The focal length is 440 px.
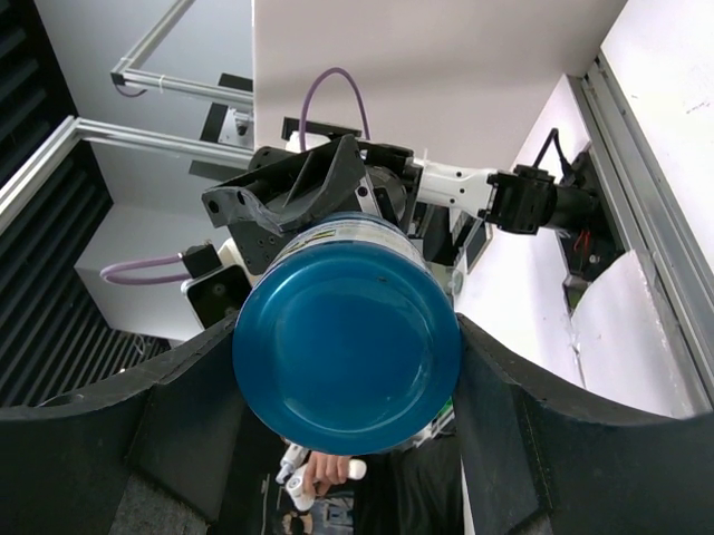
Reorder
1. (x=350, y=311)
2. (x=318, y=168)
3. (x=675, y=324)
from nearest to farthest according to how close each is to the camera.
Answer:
1. (x=350, y=311)
2. (x=318, y=168)
3. (x=675, y=324)

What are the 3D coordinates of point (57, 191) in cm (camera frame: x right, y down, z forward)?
(-218.4, -51.7, 305.4)

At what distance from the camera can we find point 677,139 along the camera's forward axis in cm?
46.8

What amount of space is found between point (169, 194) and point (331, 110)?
114.09 inches

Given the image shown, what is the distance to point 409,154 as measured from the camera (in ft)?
1.262

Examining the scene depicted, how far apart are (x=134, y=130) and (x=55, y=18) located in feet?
7.460

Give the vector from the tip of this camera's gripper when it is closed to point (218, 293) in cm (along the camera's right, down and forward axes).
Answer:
(-9.5, 0.1, 14.7)

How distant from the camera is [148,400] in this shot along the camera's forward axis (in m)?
0.073

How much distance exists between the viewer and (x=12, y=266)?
273.7 centimetres

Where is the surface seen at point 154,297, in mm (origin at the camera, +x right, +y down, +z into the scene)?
(-1668, 257, 3420)

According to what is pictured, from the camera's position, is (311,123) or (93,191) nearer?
(311,123)

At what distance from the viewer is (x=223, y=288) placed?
29.8 centimetres

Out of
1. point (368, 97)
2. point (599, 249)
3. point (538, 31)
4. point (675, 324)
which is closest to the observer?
point (675, 324)

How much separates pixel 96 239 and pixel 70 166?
55.2 centimetres

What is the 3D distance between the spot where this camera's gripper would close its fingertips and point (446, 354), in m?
0.048

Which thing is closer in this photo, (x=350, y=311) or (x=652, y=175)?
(x=350, y=311)

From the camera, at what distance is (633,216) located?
0.521m

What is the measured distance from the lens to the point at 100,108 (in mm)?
2870

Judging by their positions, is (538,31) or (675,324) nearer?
(675,324)

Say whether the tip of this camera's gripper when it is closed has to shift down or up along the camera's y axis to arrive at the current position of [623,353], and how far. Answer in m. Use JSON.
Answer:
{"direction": "down", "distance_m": 0.080}

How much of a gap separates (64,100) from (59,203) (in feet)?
2.261

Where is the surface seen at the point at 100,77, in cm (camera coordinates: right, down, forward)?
(-165.5, -116.4, 269.4)

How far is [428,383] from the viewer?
86 millimetres

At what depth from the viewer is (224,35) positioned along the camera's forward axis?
7.845ft

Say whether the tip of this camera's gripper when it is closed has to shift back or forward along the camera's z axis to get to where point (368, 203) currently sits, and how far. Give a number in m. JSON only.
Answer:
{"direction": "forward", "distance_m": 0.091}

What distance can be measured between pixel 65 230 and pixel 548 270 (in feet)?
11.319

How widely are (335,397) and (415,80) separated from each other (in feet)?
2.473
